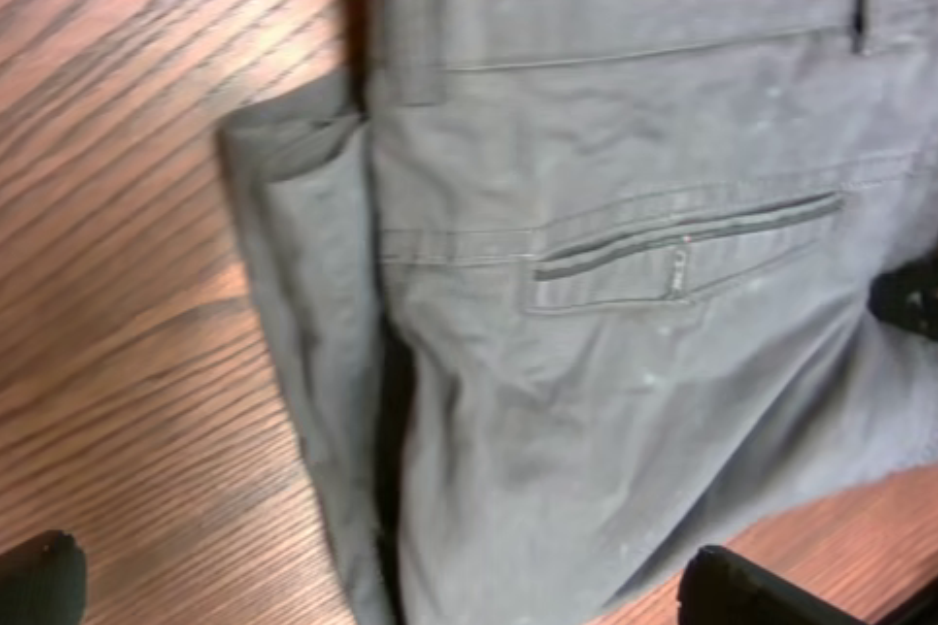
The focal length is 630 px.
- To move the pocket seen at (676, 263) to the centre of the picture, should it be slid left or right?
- Left
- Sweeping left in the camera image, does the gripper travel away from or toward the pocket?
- Away from
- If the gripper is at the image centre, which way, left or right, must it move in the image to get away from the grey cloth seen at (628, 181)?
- Left
